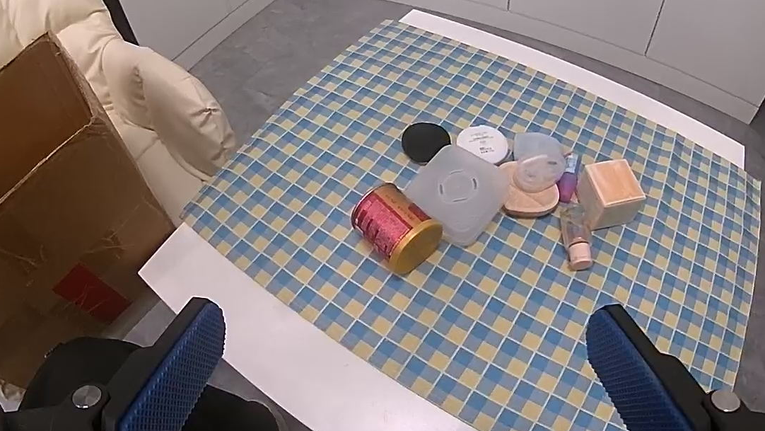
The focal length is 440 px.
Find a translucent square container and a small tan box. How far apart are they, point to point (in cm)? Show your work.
Translucent square container: at (457, 188), depth ≈ 40.5 cm
Small tan box: at (610, 194), depth ≈ 37.8 cm
Gap across the image ≈ 14.5 cm
Depth gap = 40.5 - 37.8 = 2.7 cm
Total distance = sqrt(gap across the image^2 + depth gap^2) = sqrt(14.5^2 + 2.7^2) = 14.7 cm
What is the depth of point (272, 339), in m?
0.35
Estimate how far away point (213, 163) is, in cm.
50.0
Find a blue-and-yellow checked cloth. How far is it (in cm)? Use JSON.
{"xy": [484, 328], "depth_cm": 35.4}
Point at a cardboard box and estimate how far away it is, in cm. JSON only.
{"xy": [44, 201], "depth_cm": 27.3}
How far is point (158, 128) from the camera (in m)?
0.53
